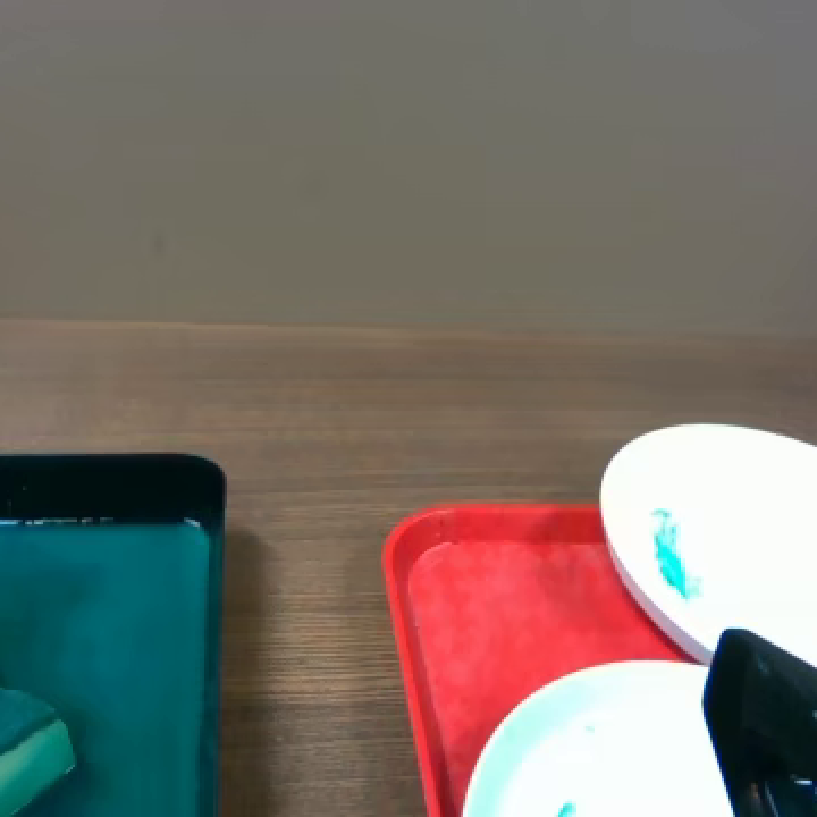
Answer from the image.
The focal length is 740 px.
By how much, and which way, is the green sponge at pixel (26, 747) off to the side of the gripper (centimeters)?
10.2 centimetres to the left
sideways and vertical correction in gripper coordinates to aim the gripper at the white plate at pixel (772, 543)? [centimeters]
22.9 centimetres to the right, 16.1 centimetres down
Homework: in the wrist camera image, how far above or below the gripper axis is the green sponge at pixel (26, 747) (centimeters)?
13.1 centimetres down
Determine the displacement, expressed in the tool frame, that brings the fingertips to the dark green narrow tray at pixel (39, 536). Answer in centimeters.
14.8 centimetres to the left, 14.1 centimetres down, 22.5 centimetres forward
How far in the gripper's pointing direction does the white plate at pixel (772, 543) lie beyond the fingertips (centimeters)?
About 24.7 centimetres
